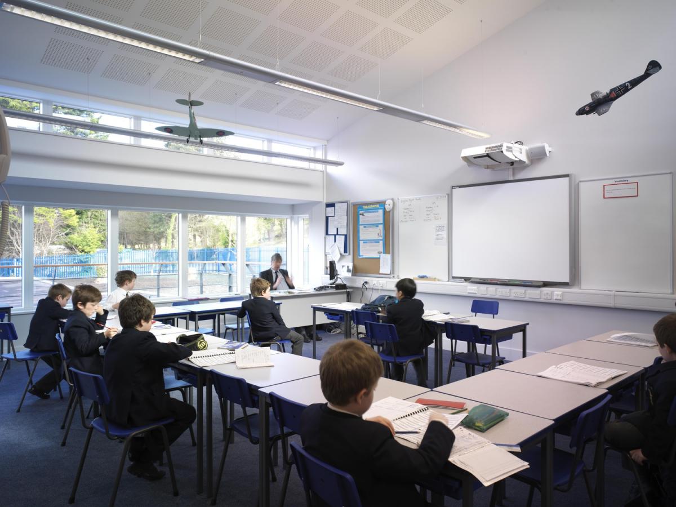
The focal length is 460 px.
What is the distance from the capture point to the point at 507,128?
237 inches

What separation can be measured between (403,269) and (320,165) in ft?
8.80

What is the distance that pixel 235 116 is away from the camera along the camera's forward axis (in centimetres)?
732

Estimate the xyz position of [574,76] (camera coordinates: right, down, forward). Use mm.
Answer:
(2804, -2097, 5438)

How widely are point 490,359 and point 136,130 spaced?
15.5 ft

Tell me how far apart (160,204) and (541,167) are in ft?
18.5

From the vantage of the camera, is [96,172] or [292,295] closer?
[96,172]

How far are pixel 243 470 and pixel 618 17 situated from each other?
5875mm

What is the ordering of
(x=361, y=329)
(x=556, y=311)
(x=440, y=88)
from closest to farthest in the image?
(x=556, y=311) → (x=440, y=88) → (x=361, y=329)

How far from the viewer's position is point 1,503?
2.55 meters

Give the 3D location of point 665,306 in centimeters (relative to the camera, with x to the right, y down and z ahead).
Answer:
(334, 54, 469)

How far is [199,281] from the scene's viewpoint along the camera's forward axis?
26.4 ft

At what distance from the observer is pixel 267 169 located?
7.77 metres

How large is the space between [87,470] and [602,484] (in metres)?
3.01

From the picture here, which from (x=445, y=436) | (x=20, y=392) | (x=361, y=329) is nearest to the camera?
(x=445, y=436)

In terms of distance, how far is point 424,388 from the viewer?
7.59ft

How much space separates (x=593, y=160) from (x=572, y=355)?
3.10 metres

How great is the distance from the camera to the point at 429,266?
22.7 feet

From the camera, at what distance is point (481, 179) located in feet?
20.5

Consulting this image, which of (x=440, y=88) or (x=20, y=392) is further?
(x=440, y=88)

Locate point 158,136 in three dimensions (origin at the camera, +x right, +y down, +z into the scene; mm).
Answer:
(-2204, -1436, 5645)

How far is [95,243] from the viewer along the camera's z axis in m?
6.96

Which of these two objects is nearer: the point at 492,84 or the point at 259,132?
the point at 492,84
